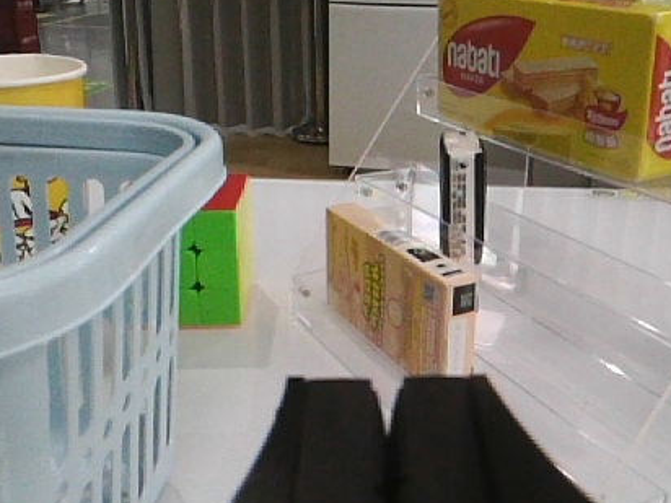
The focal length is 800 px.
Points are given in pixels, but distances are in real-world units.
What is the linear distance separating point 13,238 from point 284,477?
37.2cm

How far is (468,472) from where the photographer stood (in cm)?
9.2

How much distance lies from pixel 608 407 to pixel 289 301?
25.5cm

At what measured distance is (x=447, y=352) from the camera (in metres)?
0.47

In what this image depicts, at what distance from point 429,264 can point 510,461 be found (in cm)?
39.1

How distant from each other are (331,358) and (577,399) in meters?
0.16

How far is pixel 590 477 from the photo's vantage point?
1.419ft

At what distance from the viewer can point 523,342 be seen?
572mm

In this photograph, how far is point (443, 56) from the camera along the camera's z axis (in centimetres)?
56.8

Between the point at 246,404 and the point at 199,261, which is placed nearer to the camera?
the point at 246,404

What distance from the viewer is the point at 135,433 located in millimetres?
355

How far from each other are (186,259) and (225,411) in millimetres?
125

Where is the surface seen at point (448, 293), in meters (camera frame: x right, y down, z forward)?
(0.065, 0.024, 0.456)

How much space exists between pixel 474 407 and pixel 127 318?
0.776 ft

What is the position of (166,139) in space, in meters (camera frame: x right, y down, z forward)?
(-0.081, -0.054, 0.389)

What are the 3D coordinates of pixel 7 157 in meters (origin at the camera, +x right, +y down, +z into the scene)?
(-0.163, -0.047, 0.408)

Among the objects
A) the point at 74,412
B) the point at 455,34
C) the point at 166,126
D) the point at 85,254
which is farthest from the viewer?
the point at 455,34

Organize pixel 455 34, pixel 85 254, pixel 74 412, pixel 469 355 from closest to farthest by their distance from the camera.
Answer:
pixel 85 254 < pixel 74 412 < pixel 469 355 < pixel 455 34

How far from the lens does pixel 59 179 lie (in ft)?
1.35

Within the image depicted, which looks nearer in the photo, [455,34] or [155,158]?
[155,158]

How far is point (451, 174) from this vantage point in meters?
0.48

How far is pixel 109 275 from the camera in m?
0.25

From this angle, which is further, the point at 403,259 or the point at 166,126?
the point at 403,259
